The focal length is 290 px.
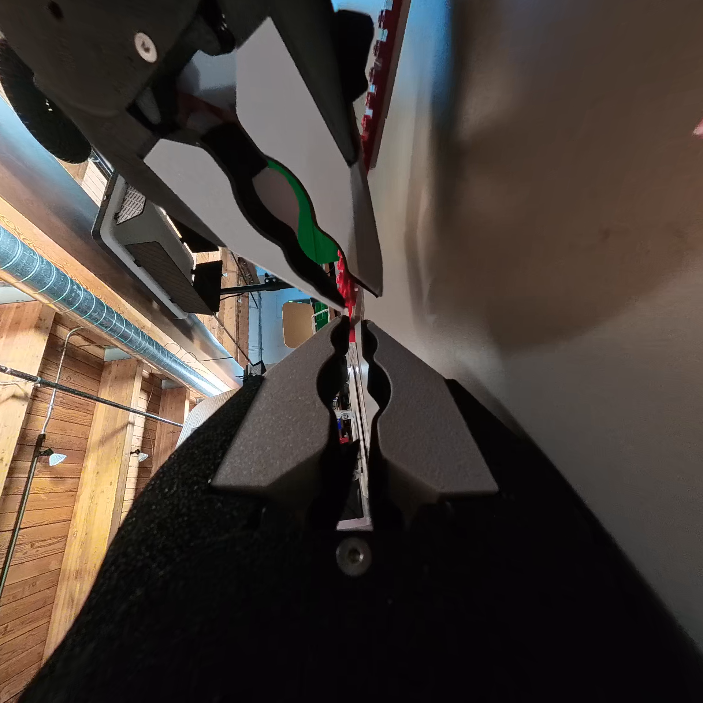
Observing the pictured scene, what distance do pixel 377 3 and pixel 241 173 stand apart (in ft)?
0.56

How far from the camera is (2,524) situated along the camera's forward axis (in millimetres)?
2284

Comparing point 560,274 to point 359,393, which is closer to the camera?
point 560,274

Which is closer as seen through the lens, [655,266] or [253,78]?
[655,266]

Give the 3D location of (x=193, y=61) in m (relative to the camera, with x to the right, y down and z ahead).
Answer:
(-0.052, -0.096, 0.098)

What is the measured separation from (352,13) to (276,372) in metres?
0.12

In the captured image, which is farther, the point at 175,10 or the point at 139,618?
the point at 175,10

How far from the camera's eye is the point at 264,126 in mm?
96

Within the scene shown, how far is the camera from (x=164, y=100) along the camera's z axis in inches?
3.89

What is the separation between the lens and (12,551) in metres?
2.25

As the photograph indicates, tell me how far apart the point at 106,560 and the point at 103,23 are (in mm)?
132

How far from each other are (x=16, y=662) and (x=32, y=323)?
2622 mm

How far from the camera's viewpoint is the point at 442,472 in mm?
67

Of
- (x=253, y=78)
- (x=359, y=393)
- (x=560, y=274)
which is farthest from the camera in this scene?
(x=359, y=393)

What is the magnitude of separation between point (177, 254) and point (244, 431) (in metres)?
0.83

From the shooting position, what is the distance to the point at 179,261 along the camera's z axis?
760mm

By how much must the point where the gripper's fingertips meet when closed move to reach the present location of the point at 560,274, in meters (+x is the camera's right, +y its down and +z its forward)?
(0.044, -0.001, -0.090)

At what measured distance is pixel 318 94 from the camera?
8.9cm

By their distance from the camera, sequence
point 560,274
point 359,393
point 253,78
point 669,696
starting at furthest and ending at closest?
point 359,393
point 253,78
point 560,274
point 669,696

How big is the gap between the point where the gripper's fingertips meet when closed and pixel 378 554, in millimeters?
114

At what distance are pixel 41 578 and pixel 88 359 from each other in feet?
6.63

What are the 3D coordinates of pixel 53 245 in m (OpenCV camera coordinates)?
(-2.311, -0.821, 2.286)

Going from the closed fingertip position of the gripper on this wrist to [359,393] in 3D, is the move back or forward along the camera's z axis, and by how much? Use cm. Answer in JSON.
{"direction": "forward", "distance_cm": 35.0}

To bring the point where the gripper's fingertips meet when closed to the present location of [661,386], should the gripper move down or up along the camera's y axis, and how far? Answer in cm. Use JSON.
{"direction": "down", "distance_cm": 2.1}

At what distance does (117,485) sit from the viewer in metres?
3.00

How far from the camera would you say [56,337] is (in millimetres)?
2906

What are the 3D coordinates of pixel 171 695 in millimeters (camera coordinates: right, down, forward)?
(-22, 43, 37)
